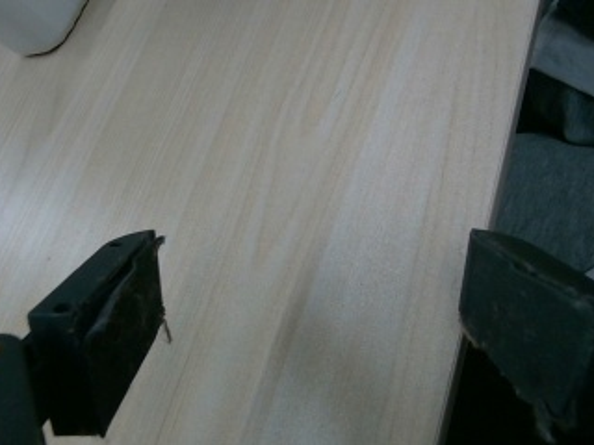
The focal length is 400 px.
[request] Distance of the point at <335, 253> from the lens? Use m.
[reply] Maybe 0.130 metres.
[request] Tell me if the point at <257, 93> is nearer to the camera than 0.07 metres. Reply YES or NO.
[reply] NO
